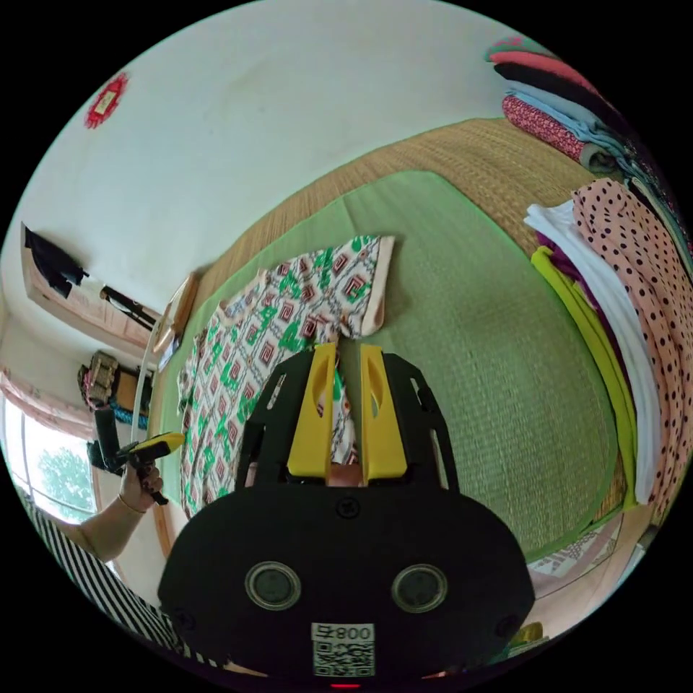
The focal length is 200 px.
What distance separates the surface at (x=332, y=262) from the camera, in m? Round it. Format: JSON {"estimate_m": 0.37}
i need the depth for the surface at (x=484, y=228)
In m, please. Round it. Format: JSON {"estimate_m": 0.24}
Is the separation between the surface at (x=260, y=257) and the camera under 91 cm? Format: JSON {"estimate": true}
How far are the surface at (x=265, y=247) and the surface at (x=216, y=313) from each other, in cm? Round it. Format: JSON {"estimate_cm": 26}
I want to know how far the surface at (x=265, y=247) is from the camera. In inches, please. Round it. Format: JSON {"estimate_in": 22}
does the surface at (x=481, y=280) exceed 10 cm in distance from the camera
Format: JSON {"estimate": true}
